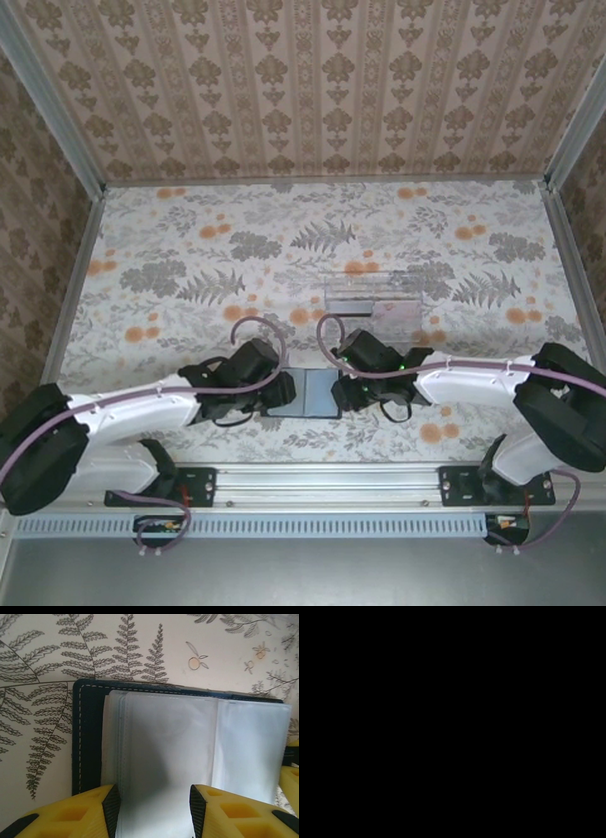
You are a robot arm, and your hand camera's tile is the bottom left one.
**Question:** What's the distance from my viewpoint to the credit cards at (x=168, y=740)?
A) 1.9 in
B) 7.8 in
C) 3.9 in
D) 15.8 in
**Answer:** C

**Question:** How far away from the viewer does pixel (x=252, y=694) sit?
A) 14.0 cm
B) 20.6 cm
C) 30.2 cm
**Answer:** A

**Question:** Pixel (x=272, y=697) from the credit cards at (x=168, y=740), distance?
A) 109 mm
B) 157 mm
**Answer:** A

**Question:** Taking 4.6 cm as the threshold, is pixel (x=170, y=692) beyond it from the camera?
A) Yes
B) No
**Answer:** A

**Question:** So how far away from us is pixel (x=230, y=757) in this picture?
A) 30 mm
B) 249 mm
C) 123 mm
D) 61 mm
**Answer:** C

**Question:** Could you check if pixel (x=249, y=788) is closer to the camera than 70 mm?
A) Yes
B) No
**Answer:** B

